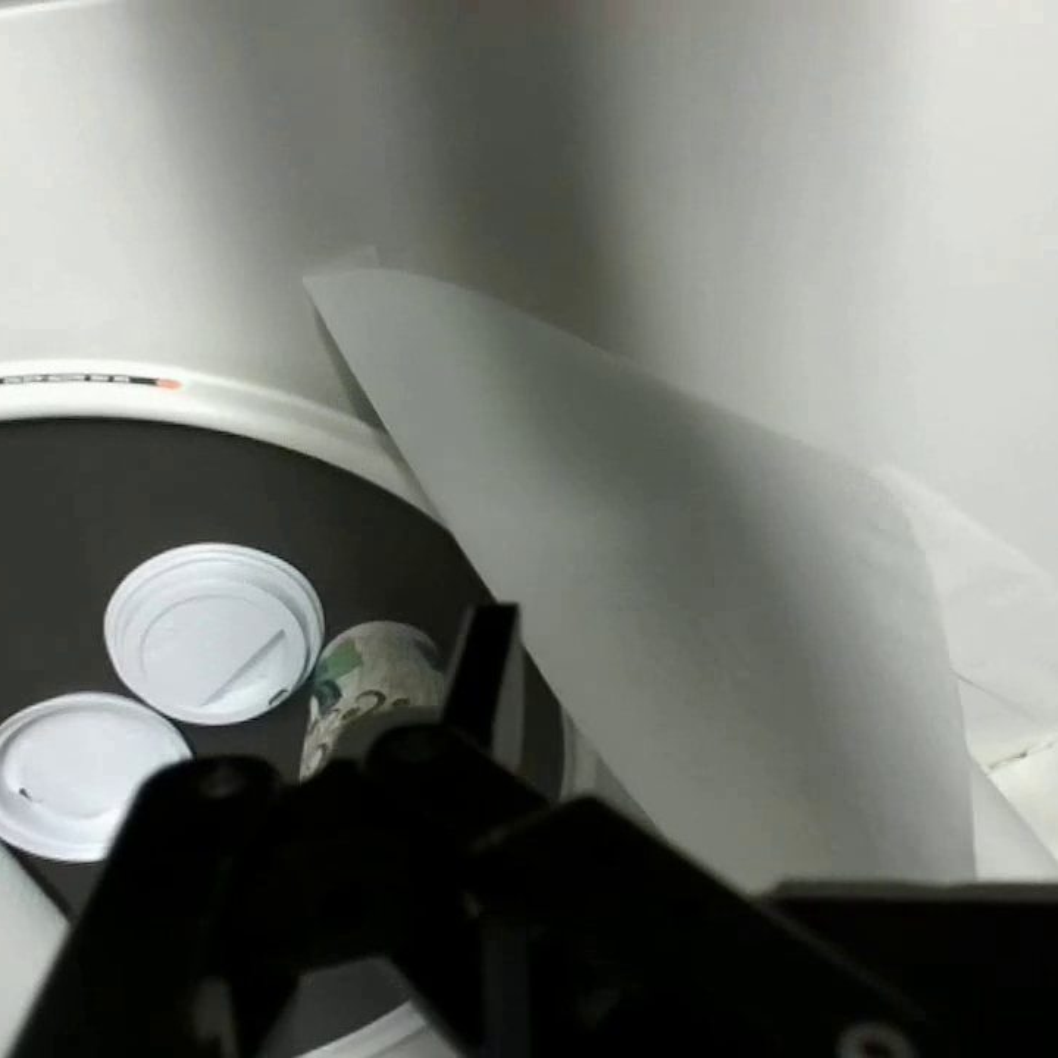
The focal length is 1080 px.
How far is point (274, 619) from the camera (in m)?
0.476
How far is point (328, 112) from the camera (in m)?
0.403
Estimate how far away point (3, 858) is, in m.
0.498
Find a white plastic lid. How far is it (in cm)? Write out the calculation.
Position in the image: (215, 612)
Edges: (105, 634), (322, 634)
Apparent span = 322 − 105 = 217 px
True span ≈ 9.0 cm
Distance = focal length × true span / apparent span = 1080 × 9.0 / 217 = 44.8 cm
